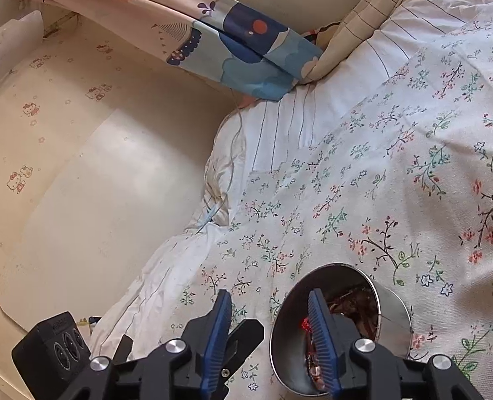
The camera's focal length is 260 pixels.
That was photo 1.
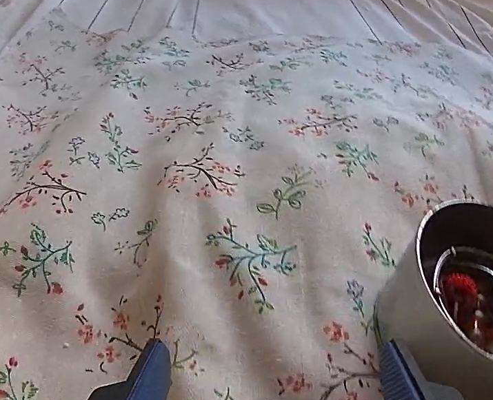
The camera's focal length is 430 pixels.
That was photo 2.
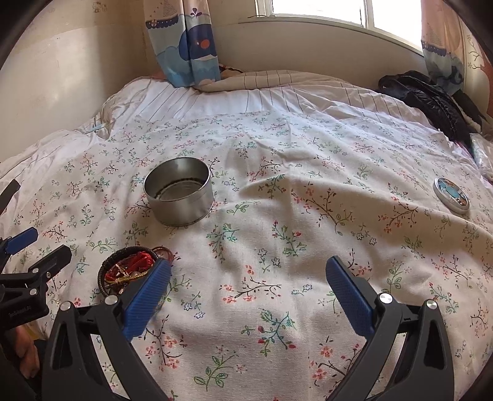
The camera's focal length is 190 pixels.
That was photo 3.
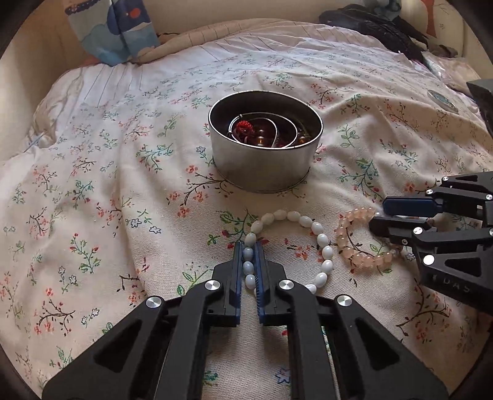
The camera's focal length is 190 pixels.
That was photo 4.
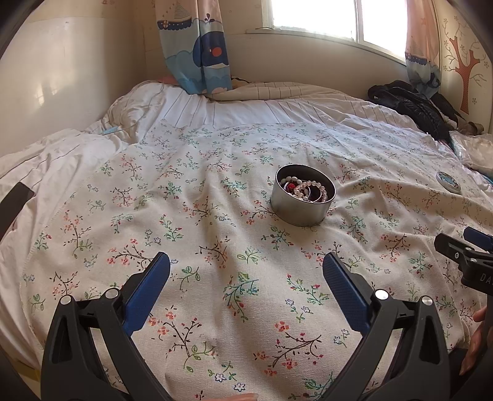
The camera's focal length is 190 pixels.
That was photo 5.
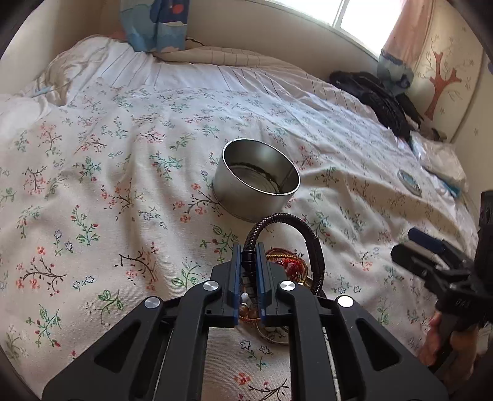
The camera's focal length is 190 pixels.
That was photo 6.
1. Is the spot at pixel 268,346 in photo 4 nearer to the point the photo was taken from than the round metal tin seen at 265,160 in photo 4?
yes
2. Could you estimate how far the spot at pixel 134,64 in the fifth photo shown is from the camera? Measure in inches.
About 30.3 in from the camera.
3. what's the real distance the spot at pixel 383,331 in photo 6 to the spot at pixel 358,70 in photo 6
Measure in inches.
Close to 59.9 in.
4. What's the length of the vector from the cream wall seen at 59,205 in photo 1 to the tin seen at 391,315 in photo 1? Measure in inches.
Around 39.3 in, point to point.
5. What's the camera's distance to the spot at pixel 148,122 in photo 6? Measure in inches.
Maybe 11.4 in.
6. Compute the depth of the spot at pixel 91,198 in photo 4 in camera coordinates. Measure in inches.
The spot at pixel 91,198 in photo 4 sits about 6.8 in away.
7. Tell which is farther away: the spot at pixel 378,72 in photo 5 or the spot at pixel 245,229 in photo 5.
the spot at pixel 378,72 in photo 5
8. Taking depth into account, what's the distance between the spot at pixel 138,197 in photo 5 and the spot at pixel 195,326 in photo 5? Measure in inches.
About 10.0 in, straight-line.
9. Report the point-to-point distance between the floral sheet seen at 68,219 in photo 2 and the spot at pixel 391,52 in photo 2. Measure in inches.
Roughly 16.3 in in a straight line.
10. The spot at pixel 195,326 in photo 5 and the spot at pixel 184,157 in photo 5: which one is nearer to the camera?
Looks like the spot at pixel 195,326 in photo 5.
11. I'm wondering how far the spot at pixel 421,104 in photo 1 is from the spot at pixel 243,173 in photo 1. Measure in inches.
It's about 20.0 in.
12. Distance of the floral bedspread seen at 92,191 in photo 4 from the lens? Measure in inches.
Somewhere near 7.0 in.
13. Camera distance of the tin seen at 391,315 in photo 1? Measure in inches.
5.0 in.
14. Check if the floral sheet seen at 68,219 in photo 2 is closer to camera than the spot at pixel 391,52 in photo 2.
yes
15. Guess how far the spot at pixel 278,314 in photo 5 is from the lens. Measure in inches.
Close to 5.7 in.
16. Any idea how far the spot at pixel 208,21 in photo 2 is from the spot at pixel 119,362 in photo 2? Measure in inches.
I get 19.3 in.
